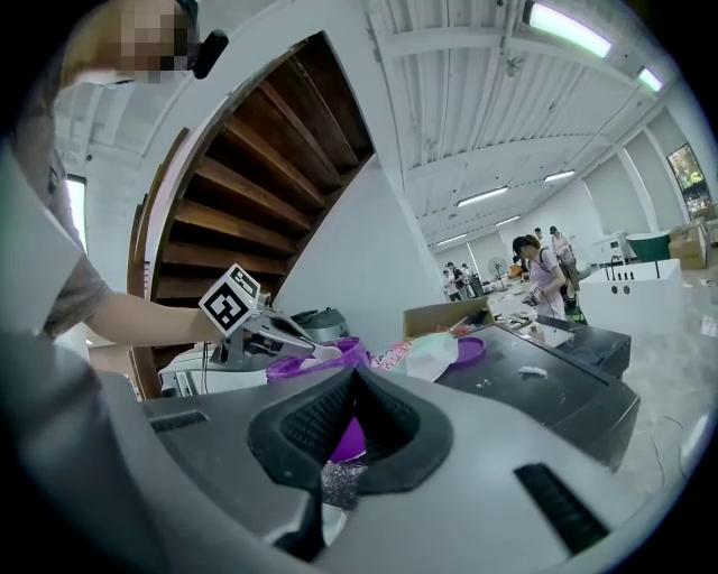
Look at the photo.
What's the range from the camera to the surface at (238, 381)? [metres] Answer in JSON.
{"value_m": 0.389}
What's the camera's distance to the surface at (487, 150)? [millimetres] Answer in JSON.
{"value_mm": 1765}
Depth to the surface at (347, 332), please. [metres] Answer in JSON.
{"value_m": 1.368}
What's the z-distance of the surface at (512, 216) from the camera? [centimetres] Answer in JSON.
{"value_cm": 354.8}
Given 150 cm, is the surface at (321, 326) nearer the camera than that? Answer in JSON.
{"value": true}
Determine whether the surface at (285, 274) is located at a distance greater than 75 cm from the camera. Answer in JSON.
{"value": true}
